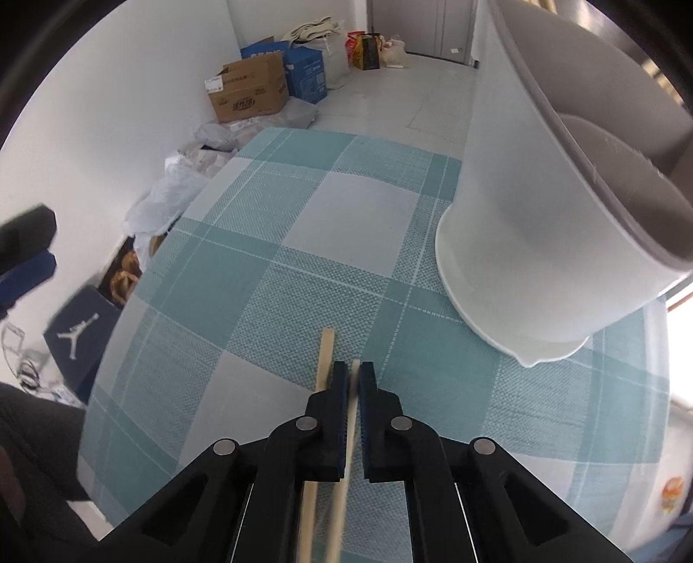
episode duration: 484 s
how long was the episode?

484 s

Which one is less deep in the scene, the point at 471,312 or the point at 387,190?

the point at 471,312

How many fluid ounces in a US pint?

16 fl oz

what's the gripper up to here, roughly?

Apparently picking up or handling thin sticks

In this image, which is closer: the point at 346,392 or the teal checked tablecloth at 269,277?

the point at 346,392

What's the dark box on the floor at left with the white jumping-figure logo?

It looks like a Jordan shoebox.

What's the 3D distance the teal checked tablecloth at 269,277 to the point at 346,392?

about 8.1 cm

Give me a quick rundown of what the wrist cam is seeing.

A black two-fingered gripper is over a table covered with a teal and white checked cloth, with two thin pale sticks at its fingertips. A large white container stands on the right side of the table. Behind it are a pale floor, a cardboard box, a blue box and some bags along a white wall.

